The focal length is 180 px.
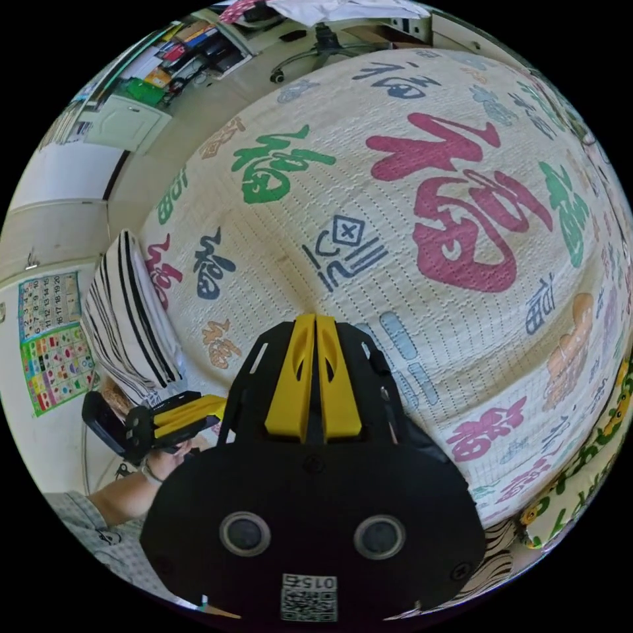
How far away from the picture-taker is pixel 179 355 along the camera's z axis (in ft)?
0.45

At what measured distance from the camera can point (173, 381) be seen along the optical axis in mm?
147

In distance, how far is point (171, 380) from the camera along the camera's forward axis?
0.482 ft
